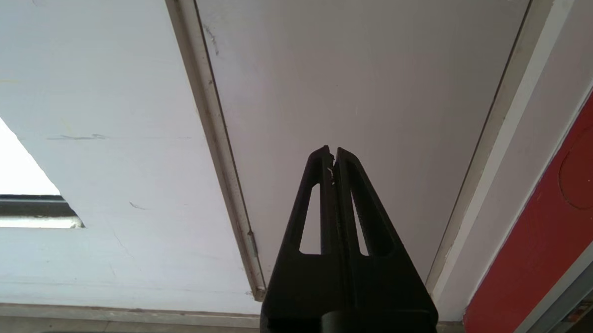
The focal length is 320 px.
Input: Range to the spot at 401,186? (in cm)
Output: 71cm
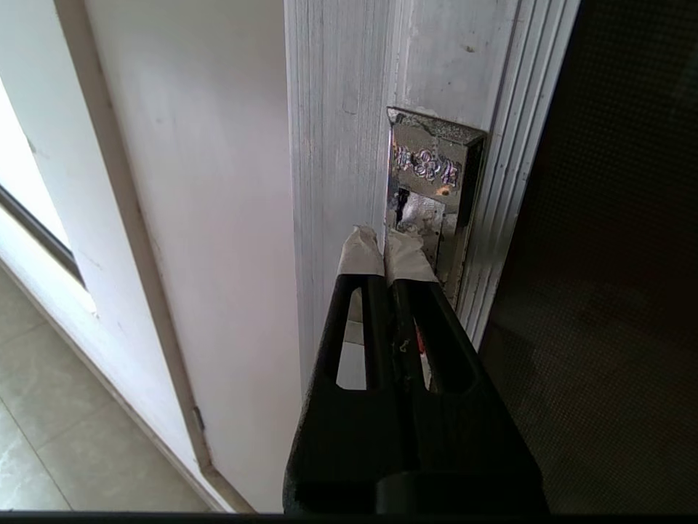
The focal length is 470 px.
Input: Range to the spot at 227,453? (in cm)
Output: 113cm
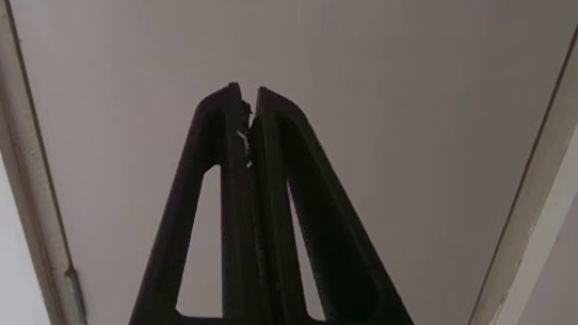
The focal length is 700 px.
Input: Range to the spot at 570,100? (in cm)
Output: 69cm
